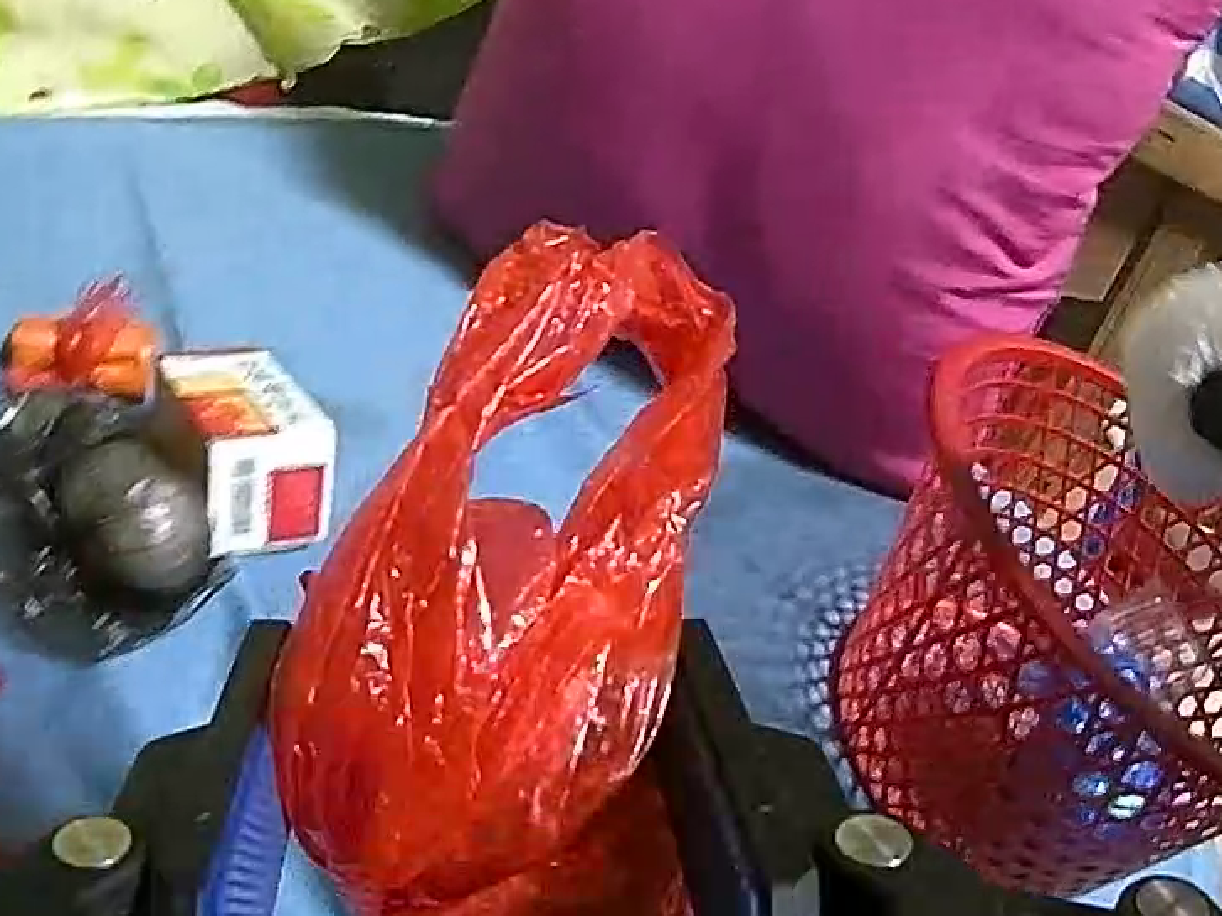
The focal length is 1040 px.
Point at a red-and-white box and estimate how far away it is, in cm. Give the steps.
Pixel: (261, 466)
Endpoints: (205, 460), (332, 422)
Span in the image = √((332 − 205)² + (460 − 422)²) = 133 px
Physical span ≈ 4.7 cm
Distance = focal length × physical span ÷ span in the image = 1040 × 4.7 ÷ 133 = 36.8 cm
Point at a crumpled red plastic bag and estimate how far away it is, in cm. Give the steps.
Pixel: (505, 626)
Endpoints: (296, 640), (681, 649)
Span in the image = √((681 − 296)² + (649 − 640)²) = 385 px
Physical span ≈ 4.0 cm
Distance = focal length × physical span ÷ span in the image = 1040 × 4.0 ÷ 385 = 10.8 cm
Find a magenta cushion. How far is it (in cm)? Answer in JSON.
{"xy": [824, 54], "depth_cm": 43.7}
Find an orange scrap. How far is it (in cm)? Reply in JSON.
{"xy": [84, 352], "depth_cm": 42.8}
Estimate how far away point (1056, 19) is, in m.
0.383
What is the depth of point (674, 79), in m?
0.484
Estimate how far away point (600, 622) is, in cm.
10.3
